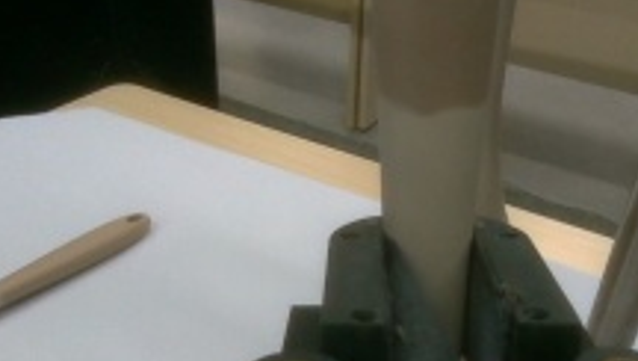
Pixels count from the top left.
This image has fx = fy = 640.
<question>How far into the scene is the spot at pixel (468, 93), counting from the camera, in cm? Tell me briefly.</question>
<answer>I'd say 7.4 cm.</answer>
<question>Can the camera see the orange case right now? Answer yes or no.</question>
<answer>no</answer>
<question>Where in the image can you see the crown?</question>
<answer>The camera can't see the crown from here.</answer>
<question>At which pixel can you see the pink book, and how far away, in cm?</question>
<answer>I can't answer that: there isn't a pink book in the photo.</answer>
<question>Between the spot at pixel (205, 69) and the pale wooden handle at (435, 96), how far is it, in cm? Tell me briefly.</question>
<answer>It's about 155.5 cm.</answer>
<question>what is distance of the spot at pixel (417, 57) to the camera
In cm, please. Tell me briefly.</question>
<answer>7.3 cm.</answer>
